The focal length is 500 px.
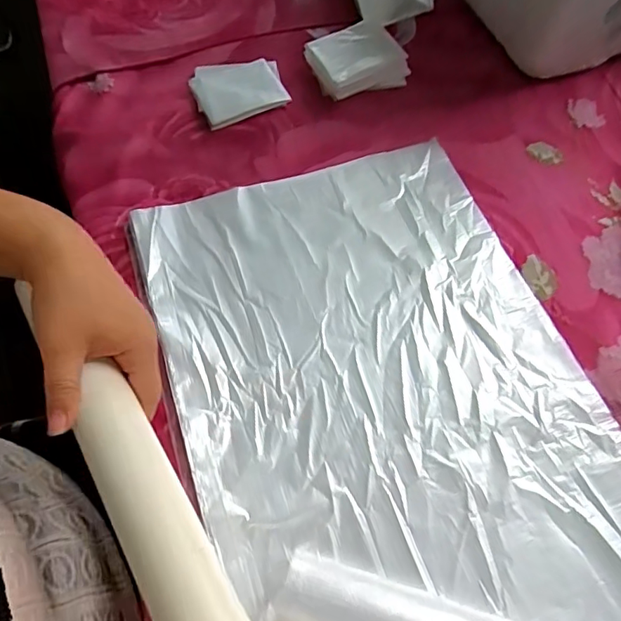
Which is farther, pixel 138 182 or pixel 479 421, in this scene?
pixel 138 182

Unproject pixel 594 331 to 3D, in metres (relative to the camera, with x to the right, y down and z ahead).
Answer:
(0.226, 0.016, 0.398)

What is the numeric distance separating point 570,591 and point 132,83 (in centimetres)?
56.1

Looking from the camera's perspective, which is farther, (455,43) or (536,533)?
(455,43)

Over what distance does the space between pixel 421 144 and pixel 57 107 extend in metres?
0.36

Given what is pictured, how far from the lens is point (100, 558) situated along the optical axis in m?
0.36

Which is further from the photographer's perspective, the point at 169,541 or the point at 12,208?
the point at 12,208

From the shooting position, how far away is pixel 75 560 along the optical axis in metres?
0.33

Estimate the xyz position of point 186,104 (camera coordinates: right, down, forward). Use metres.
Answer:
(-0.122, -0.203, 0.494)

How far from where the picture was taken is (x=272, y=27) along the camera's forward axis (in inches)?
21.37

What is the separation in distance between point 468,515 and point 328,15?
50.4 centimetres

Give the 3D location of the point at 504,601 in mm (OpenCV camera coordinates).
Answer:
(119, 179, 308)

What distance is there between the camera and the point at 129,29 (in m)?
0.54

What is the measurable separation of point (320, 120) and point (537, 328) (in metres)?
0.28

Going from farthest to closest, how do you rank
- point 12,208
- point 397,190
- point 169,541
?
point 397,190 > point 12,208 > point 169,541

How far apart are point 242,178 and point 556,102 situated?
1.081 ft

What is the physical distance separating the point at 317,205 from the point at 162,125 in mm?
180

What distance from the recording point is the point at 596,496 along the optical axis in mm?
337

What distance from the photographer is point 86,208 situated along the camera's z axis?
0.45 m

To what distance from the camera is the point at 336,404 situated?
1.189 feet

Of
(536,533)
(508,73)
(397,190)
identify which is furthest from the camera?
(508,73)

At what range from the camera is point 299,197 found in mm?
439

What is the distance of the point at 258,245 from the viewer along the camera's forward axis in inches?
16.49
